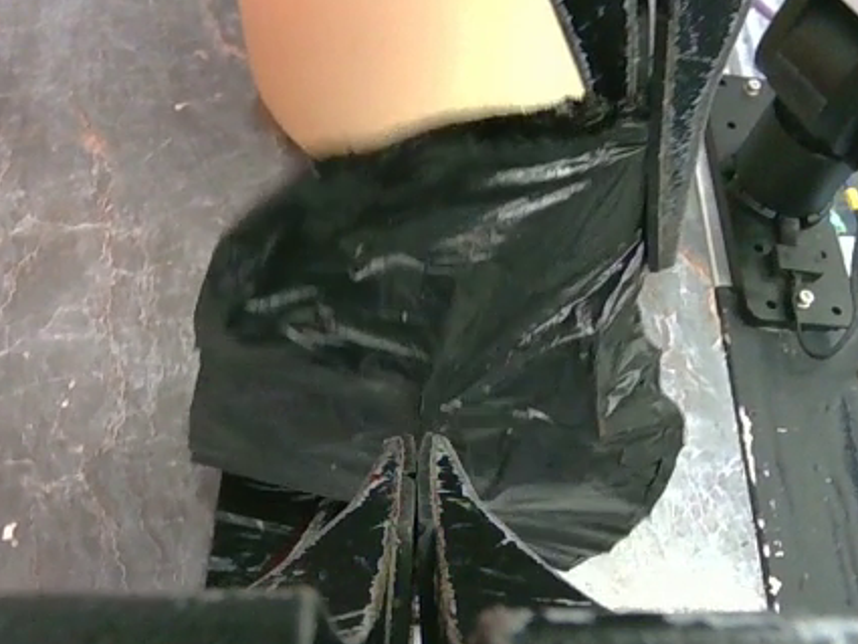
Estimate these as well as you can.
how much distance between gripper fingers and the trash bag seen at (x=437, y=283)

Close to 34 mm.

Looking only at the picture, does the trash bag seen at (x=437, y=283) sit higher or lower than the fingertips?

The trash bag seen at (x=437, y=283) is higher in the picture.

